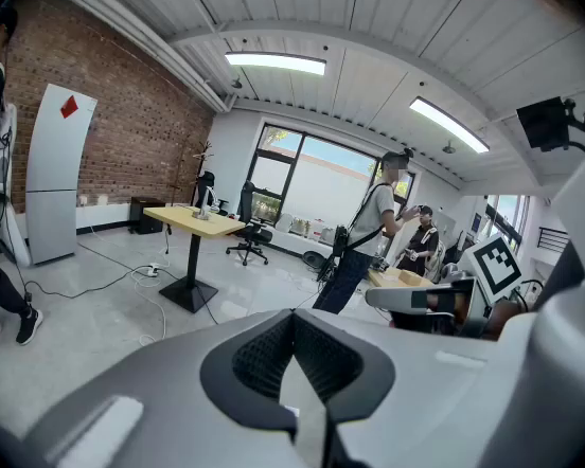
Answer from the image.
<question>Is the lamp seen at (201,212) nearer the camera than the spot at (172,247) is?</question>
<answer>yes</answer>
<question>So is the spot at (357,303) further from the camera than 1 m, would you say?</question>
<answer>yes</answer>
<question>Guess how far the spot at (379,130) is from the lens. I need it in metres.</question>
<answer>2.572 m from the camera.</answer>
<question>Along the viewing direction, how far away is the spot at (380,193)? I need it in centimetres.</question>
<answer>The depth is 105.4 cm.</answer>
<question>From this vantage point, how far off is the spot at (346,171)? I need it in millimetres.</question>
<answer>Roughly 3296 mm.</answer>
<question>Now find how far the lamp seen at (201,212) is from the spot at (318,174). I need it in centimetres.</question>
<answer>approx 280.5 cm</answer>
